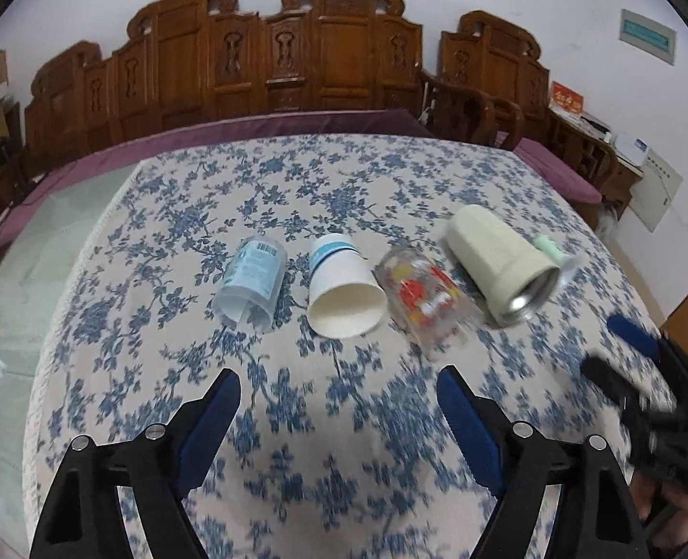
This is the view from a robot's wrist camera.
What depth does the camera see the point at (x=421, y=144) at? No need to be exact. Don't use digits. Answer: Six hundred fifteen millimetres.
Compute the depth of the point at (x=408, y=64) in camera coordinates. No need to be exact. Don't use digits. Answer: One thousand twenty millimetres.
Please determine how far apart the point at (x=201, y=201) and the point at (x=421, y=144) are. No need to be exact. Don't use digits. Answer: Four hundred ninety millimetres.
Q: distance between the point at (x=224, y=450) and the point at (x=411, y=444)? No need to be exact. Don't use digits. Answer: One hundred fifty-two millimetres.
Depth of the point at (x=201, y=201) from the viewer? No need to be exact. Don't use digits. Answer: Four hundred twelve millimetres.
How far is it from the point at (x=266, y=502) over to the point at (x=408, y=64)? No need to be exact. Don't use digits. Answer: One thousand four hundred fifty-one millimetres.
How far does the camera sit from the point at (x=266, y=502)? No need to be exact. Don't use digits. Answer: One hundred sixty-seven millimetres.
depth from camera for the point at (x=496, y=352)
No need to be exact. Don't use digits. Answer: Two hundred seventy millimetres.
